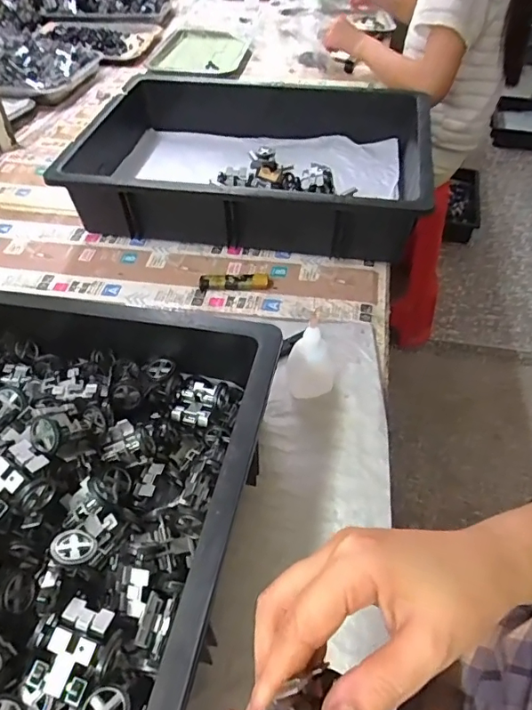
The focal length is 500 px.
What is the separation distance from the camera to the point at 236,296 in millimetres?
567

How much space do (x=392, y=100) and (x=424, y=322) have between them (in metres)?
0.867

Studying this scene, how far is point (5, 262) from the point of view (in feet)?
2.022

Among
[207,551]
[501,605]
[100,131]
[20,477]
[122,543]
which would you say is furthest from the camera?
[100,131]

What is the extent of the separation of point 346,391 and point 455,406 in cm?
96.0

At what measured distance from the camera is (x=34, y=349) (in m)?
0.462

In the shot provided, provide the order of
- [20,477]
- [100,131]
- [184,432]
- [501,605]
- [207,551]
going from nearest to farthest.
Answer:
[501,605], [207,551], [20,477], [184,432], [100,131]

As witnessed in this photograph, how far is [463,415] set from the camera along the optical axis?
1.303m

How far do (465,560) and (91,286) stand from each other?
50.7cm

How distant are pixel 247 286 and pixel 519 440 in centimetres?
97.0

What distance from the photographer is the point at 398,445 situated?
1256 mm

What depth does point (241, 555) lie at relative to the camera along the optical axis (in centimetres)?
37.0

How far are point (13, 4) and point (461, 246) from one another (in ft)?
4.986

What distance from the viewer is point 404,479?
3.914 feet

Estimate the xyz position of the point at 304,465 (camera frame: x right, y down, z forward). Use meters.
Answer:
(0.033, 0.095, 0.423)

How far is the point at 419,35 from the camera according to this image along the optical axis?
0.929 m

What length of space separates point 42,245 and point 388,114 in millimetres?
525

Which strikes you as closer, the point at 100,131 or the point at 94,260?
the point at 94,260

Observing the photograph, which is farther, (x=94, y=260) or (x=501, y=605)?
(x=94, y=260)

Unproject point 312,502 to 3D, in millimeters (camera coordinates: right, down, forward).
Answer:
(38, 120, 402)

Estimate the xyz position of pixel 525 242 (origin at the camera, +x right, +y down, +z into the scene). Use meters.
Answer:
(0.918, -0.398, 1.754)

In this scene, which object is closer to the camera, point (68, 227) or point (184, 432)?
point (184, 432)

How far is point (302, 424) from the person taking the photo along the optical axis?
0.450m
